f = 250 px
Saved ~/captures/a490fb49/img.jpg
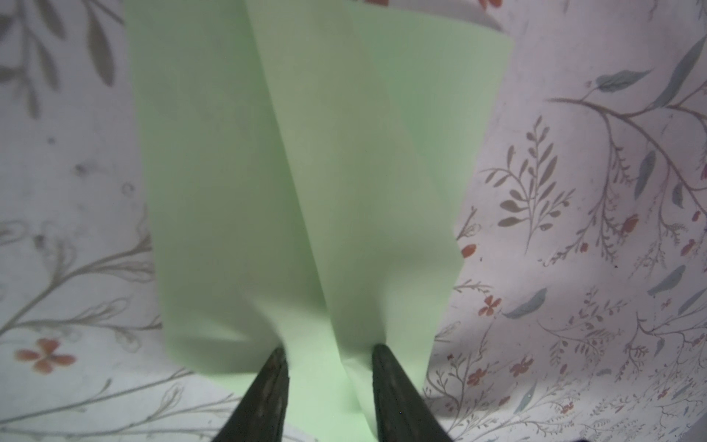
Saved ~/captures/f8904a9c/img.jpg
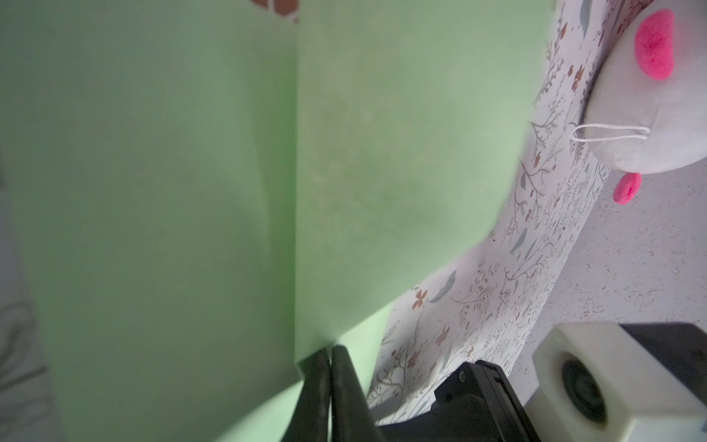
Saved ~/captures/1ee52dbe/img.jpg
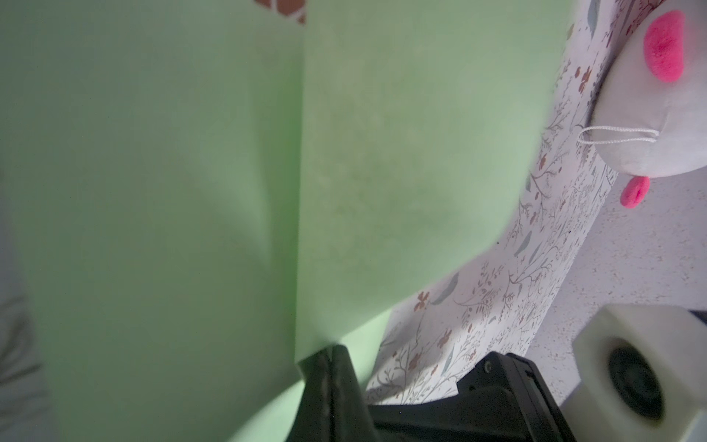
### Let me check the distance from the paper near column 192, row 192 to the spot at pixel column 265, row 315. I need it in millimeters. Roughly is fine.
40

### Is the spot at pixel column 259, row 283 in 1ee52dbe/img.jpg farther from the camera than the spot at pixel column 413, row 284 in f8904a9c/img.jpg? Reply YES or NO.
NO

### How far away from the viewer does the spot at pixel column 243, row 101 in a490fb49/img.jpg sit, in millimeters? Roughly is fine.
62

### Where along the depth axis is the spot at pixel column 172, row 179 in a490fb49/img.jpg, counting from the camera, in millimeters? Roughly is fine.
64

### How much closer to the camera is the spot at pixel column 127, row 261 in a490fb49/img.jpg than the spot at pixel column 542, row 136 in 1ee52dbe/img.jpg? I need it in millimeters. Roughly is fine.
96

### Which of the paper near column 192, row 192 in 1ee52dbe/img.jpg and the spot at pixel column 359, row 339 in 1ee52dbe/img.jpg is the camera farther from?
spot at pixel column 359, row 339 in 1ee52dbe/img.jpg

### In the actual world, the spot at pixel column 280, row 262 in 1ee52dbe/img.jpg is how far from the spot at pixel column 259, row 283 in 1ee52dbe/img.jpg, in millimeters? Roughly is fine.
8

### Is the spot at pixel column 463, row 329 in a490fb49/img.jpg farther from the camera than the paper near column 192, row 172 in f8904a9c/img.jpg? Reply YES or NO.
YES

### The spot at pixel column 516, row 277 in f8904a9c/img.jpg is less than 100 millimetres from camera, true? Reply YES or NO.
NO

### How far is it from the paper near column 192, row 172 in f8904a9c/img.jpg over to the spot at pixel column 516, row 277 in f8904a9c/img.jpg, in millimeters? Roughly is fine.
328

